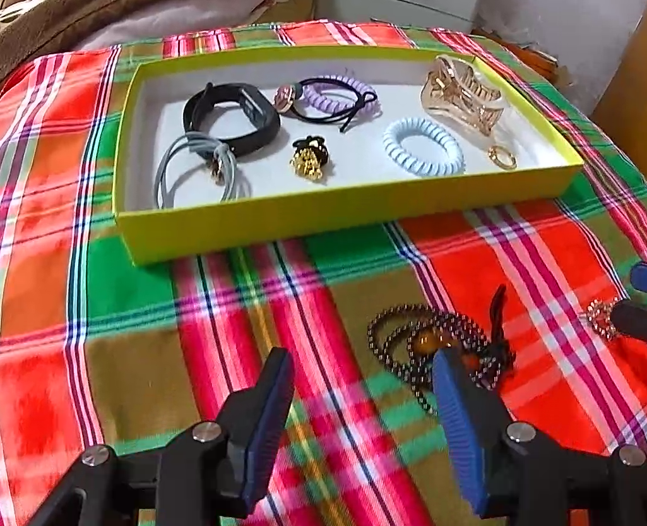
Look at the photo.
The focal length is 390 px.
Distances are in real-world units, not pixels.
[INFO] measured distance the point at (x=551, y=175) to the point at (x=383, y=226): 11.8 cm
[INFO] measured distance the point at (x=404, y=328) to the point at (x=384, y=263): 3.5 cm
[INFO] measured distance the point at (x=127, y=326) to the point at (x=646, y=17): 158.6 cm
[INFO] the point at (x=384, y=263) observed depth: 18.4 cm
